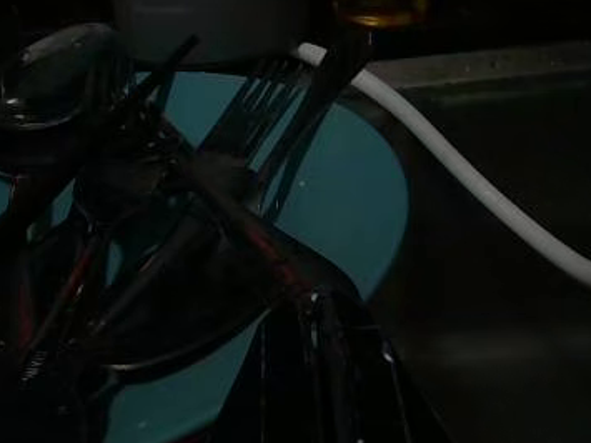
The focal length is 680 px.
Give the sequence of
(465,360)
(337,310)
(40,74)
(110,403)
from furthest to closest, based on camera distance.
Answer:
1. (465,360)
2. (40,74)
3. (110,403)
4. (337,310)

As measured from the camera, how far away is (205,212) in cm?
19.4

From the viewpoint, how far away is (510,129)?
39.6cm

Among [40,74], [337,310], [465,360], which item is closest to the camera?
[337,310]

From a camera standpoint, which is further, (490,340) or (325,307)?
(490,340)

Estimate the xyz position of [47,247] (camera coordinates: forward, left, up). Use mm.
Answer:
(181, 68, -7)

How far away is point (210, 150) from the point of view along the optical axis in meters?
0.232

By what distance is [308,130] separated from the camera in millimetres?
228

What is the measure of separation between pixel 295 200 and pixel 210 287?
5.5cm

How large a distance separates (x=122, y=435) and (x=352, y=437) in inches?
2.28

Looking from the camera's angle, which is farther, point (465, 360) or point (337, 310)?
point (465, 360)

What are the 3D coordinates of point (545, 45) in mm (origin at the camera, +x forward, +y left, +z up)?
(400, -145, 102)

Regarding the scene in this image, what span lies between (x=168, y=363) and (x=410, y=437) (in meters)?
0.073

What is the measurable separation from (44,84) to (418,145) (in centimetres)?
20.4

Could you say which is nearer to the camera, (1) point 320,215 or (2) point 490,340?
(1) point 320,215

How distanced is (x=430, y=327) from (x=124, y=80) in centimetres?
26.2

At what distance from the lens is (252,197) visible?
8.07 inches

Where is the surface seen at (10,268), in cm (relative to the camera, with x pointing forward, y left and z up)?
(17.2, 7.5, -1.2)

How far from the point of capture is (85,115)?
25.9 cm

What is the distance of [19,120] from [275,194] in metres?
0.110

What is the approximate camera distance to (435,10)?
1.369ft

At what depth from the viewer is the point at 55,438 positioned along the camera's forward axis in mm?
113

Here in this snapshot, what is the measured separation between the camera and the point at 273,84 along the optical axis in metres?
0.262
